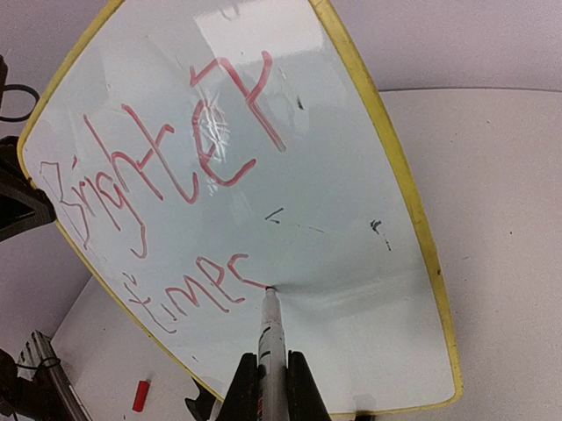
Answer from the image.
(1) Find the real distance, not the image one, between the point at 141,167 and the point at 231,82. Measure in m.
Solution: 0.061
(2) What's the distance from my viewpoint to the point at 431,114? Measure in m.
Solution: 0.421
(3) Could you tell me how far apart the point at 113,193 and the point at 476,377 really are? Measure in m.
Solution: 0.295
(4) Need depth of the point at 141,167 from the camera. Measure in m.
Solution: 0.130
